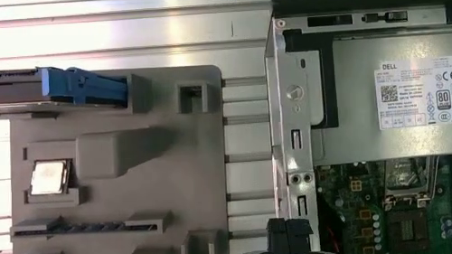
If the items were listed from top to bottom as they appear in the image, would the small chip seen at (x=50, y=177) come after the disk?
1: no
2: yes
2
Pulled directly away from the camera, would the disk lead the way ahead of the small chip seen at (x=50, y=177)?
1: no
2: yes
1
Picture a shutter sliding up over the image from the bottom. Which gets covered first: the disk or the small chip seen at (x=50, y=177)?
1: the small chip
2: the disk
1
